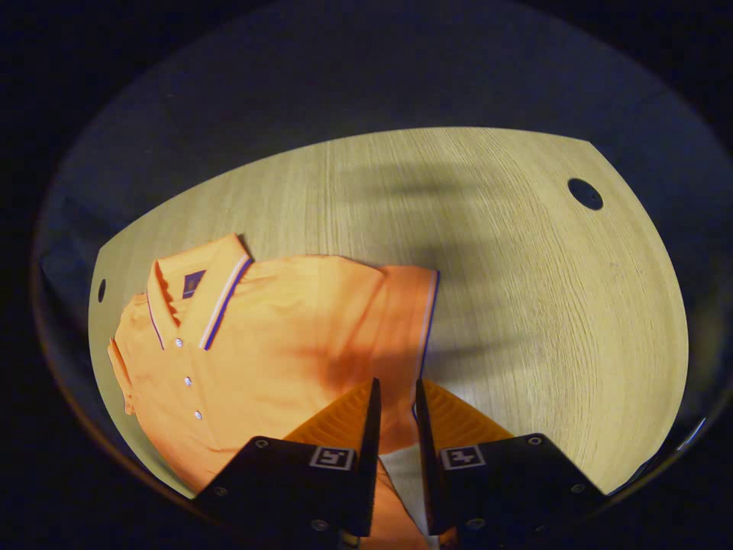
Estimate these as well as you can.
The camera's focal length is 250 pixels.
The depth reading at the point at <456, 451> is 60 mm.
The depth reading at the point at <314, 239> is 225 mm.
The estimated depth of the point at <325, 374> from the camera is 173 mm.
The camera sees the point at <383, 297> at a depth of 191 mm.
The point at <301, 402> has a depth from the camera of 166 mm.
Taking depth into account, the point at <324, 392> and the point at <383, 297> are 97 mm apart.
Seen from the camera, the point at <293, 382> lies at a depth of 173 mm.
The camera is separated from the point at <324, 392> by 167 mm.
